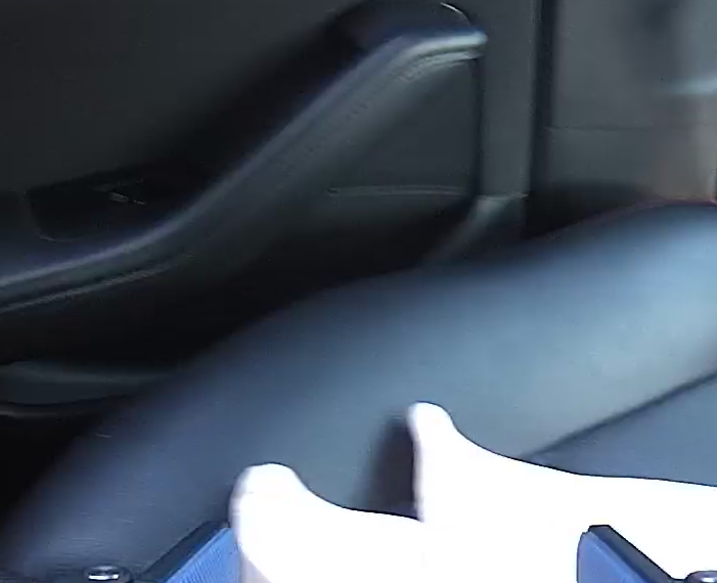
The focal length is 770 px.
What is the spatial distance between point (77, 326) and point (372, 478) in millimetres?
178

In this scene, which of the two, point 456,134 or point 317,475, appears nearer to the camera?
point 317,475

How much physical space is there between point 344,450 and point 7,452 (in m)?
0.266

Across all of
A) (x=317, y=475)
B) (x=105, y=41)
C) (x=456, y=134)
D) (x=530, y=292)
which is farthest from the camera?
(x=456, y=134)

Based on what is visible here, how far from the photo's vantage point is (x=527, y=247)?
0.435 meters

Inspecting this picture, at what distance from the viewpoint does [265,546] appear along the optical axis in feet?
0.752

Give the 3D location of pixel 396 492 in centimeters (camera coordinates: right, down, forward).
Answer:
(1.5, 8.1, 30.2)

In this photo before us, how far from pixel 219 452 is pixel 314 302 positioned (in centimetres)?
10.6

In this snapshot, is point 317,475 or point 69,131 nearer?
point 317,475

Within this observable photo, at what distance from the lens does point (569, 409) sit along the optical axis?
38.0 cm

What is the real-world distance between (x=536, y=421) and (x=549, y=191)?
0.244 m

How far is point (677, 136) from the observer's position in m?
0.583

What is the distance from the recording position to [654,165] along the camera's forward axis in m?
0.593

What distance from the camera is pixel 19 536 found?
23.3 cm

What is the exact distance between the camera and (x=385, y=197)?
50.1 centimetres

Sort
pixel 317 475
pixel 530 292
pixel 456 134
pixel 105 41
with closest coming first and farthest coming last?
pixel 317 475 < pixel 105 41 < pixel 530 292 < pixel 456 134

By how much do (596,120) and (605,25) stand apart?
0.256 feet

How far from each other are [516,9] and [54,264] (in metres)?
0.302

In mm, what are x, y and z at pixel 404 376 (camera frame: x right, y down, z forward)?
(20, 38, 336)

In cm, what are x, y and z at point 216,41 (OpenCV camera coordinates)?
(-7.5, -13.1, 37.8)

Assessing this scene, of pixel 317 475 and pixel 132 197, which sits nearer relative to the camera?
pixel 317 475

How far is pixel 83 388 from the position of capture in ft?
1.530

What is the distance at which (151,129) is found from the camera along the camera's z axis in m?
0.400
